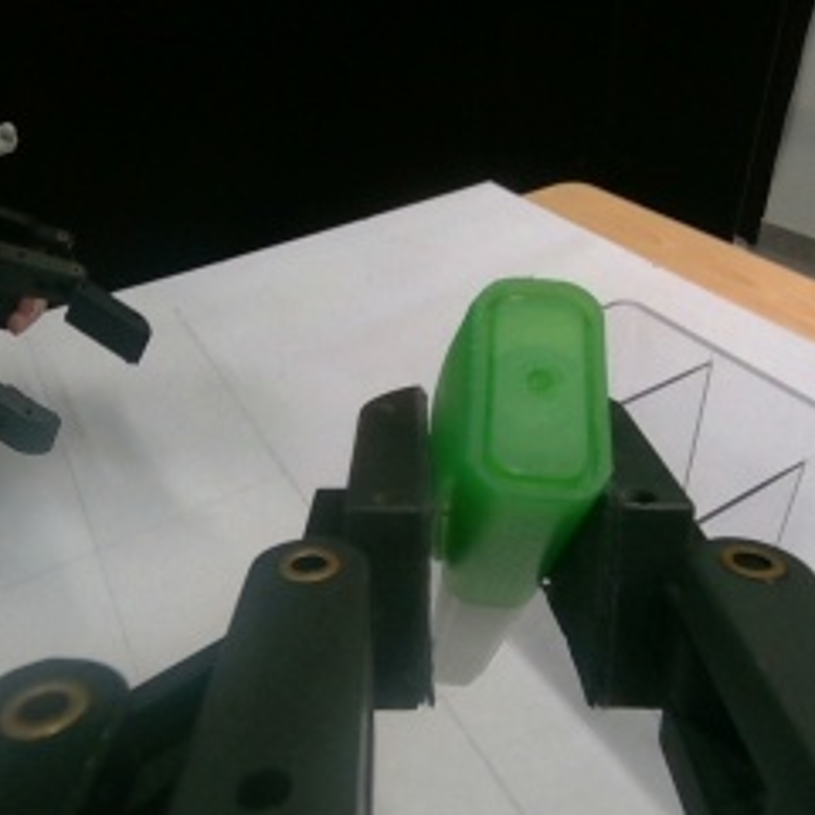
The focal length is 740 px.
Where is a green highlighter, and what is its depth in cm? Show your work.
Pixel: (524, 409)
Endpoints: (439, 480), (606, 480)
Size in pixels = 606 - 439 = 167 px
Real size ~ 1.9 cm
Depth = focal length * real size / size in pixels = 740 * 1.9 / 167 = 8.4 cm
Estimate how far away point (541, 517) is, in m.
0.082
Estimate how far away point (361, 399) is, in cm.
41.2
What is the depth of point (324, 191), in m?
1.072
